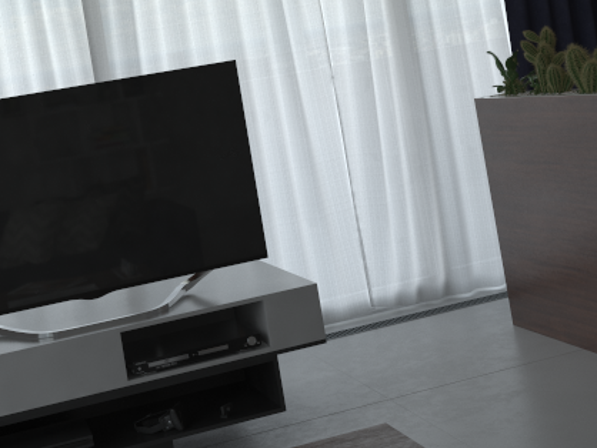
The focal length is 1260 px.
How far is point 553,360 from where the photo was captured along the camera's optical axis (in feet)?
15.9

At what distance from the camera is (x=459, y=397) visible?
4584mm

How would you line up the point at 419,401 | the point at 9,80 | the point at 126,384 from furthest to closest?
the point at 9,80
the point at 419,401
the point at 126,384

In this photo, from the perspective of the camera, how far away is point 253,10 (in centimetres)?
577

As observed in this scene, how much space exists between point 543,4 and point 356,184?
129 cm

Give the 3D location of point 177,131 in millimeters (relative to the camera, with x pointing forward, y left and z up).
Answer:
(4364, 417, 316)

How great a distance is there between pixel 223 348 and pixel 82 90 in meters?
0.98

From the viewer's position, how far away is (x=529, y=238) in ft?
16.9

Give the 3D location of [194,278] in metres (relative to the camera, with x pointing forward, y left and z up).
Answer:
(4.55, 0.37, -0.19)

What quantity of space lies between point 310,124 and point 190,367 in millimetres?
1969

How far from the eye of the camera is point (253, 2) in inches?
227

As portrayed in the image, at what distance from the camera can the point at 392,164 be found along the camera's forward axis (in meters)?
6.04

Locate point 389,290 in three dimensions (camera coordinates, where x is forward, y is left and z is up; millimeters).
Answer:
(6068, -424, -301)

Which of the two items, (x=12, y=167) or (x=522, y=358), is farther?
(x=522, y=358)

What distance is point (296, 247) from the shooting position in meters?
5.91

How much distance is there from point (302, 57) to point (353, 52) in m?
0.26

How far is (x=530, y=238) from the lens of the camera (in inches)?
202

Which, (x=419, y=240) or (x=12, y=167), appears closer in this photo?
(x=12, y=167)

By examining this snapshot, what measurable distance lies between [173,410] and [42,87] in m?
1.90

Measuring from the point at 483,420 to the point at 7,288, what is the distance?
5.29 ft

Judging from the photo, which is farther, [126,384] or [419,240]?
[419,240]

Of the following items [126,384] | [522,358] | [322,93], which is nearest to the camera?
[126,384]

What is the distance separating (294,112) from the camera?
584cm
